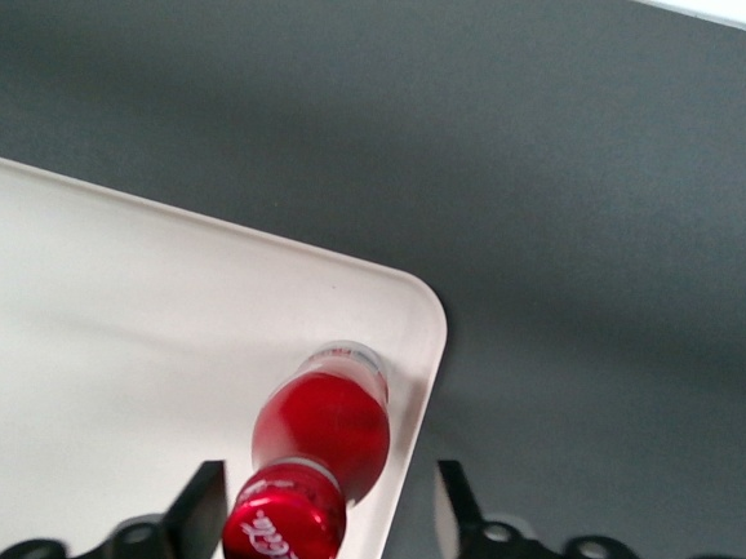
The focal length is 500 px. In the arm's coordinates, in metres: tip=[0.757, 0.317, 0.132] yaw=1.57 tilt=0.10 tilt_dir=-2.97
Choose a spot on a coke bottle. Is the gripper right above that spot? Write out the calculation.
Coke bottle: at (322, 447)
Spot straight below the gripper: (324, 481)
Gap right in the image ≈ -0.001 m
Gap up in the image ≈ 0.006 m
Image right, in the arm's axes = (cos(yaw), sin(yaw)) = (cos(1.57), sin(1.57)) = (0.001, 1.000)
Image up, in the arm's axes = (-sin(yaw), cos(yaw)) = (-1.000, 0.001)
Move = gap right × image right + gap up × image up = -0.001 × (0.001, 1.000) + 0.006 × (-1.000, 0.001) = (-0.006, -0.001) m
Goal = tip + move = (0.757, 0.317) + (-0.006, -0.001) = (0.751, 0.316) m
Length of the move = √((-0.006)² + (-0.001)²) = 0.006 m
Lined up (within 0.02 m)? 0.006 < 0.02, so yes
